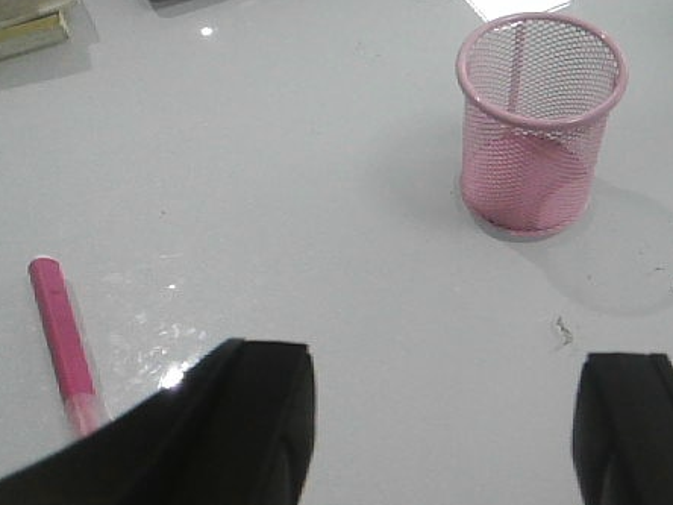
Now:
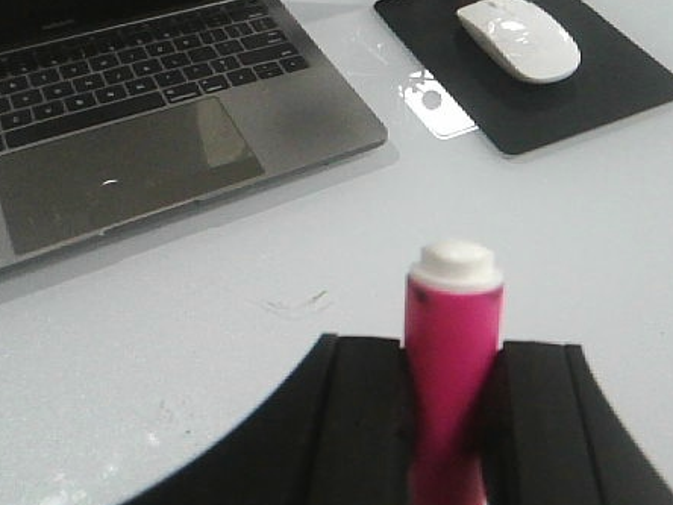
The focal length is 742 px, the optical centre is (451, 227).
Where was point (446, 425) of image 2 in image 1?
out of view
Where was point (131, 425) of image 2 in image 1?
[342, 52]
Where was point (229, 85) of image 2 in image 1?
out of view
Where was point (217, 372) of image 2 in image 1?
[390, 28]
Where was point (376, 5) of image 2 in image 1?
out of view
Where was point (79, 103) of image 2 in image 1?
out of view
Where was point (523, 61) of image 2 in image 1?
out of view
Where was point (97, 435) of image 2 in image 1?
[324, 57]
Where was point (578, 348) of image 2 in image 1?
on the gripper
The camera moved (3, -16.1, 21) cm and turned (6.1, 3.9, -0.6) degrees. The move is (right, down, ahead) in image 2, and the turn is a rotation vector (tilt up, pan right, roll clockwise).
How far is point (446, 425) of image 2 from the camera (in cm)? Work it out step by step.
Same point in image 1: out of view, so can't triangulate
Depth ~ 11.1 cm
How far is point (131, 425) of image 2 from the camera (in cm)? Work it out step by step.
Same point in image 1: (342, 52)
Lens distortion: small
Corrected for the turn = (342, 52) rotated by (-6.1, -3.9, 0.6) degrees = (294, 131)
Disparity in y = 131 - 425 = -294 px
Pixels from centre = 131 - 227 = -96 px
Depth = (focal length * move down - pixels from centre * move ahead) / disparity = (742 * (-16.1) - (-96) * 21) / (-294) = (-11946.2 - (-2016)) / (-294) = -9930.2 / (-294) = 33.8 cm
